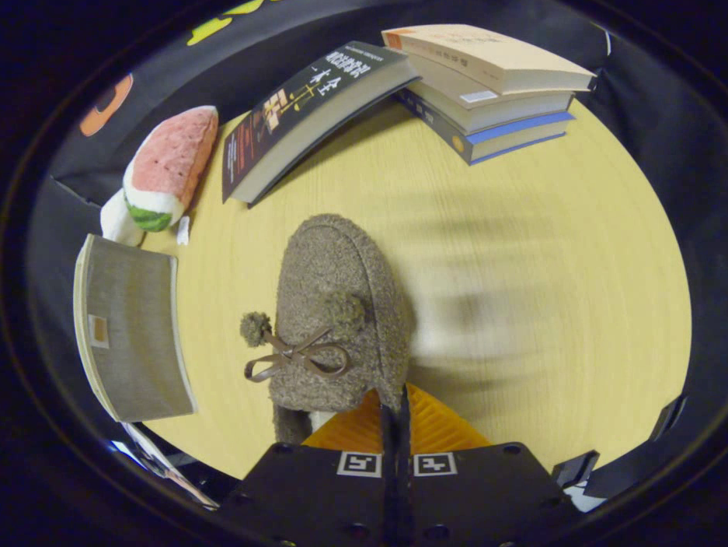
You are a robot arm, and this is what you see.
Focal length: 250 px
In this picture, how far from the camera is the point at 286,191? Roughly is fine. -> Approx. 11 in.
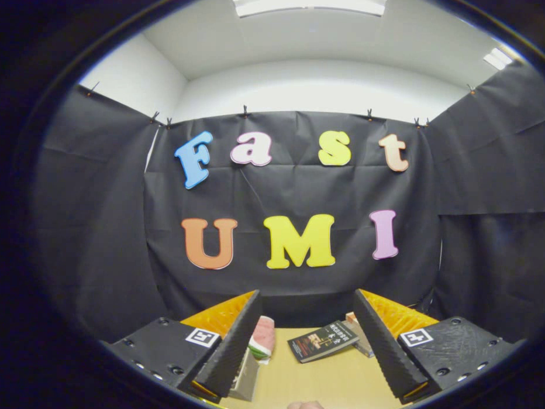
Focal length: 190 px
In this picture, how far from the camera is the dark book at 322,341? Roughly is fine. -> Approx. 21 in.
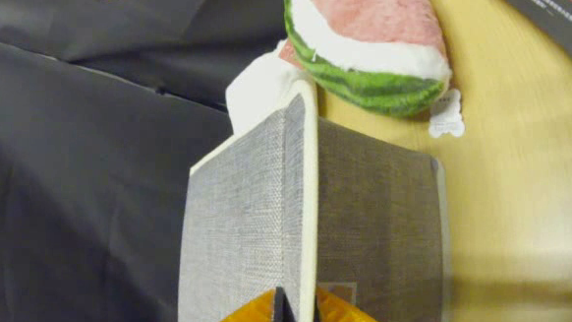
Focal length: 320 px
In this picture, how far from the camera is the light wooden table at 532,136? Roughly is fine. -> Approx. 8 in.
